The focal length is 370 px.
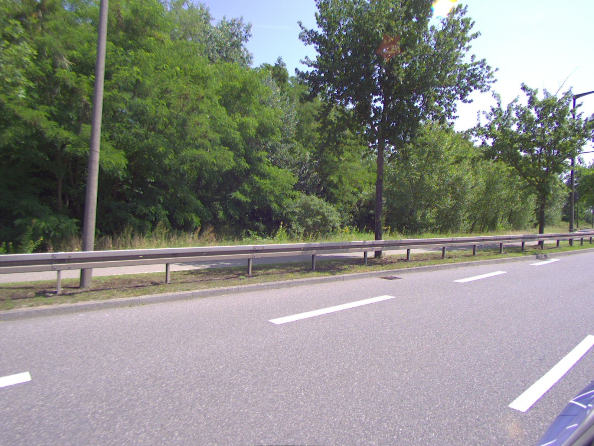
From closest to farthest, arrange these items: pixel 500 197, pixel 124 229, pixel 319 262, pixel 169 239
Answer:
pixel 319 262, pixel 124 229, pixel 169 239, pixel 500 197

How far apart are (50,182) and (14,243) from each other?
3.77 meters

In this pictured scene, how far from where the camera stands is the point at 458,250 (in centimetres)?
1584

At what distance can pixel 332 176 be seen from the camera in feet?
71.2

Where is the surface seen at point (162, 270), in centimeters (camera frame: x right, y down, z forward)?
(-343, 117, 930)

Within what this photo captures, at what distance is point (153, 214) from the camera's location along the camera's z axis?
47.7 ft

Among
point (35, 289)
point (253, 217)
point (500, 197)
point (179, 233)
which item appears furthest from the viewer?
point (500, 197)

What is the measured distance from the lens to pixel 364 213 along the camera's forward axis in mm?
24131

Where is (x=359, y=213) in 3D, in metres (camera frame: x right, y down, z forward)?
(4.22, -0.65, 25.06)

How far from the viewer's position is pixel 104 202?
1369 cm

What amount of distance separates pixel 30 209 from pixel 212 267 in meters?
6.03

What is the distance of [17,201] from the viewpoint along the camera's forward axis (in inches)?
446

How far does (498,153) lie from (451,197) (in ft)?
20.3

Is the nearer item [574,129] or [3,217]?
[3,217]

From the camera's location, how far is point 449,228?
25441mm

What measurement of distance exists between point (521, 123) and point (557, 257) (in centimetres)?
570

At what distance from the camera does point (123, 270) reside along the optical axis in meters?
9.18

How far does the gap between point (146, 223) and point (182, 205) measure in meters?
2.53

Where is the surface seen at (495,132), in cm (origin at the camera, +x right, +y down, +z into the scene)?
(1053, -461, 1985)

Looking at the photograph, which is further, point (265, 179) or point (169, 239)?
point (265, 179)

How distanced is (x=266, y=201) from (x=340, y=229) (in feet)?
14.1

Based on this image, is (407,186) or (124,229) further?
(407,186)

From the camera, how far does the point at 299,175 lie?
2267 centimetres
